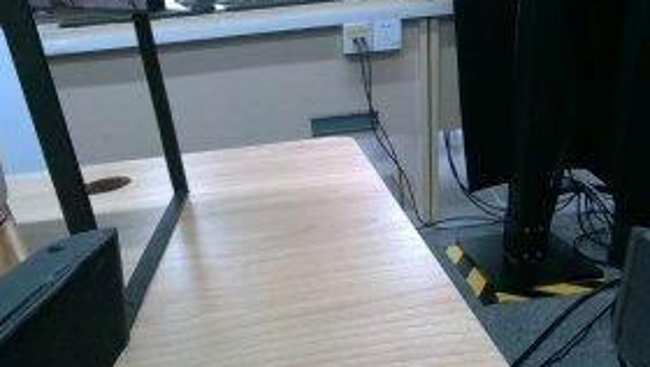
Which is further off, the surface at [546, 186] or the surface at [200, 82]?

the surface at [200, 82]

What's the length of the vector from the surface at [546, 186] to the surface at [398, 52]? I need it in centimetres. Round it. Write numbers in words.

fifty-one centimetres

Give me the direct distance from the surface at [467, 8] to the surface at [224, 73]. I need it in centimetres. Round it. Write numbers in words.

sixty-two centimetres

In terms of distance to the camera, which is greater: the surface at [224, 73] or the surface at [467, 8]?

the surface at [224, 73]

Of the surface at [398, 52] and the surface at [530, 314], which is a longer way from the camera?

the surface at [398, 52]

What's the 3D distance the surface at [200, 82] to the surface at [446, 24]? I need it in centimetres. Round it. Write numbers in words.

sixty-six centimetres

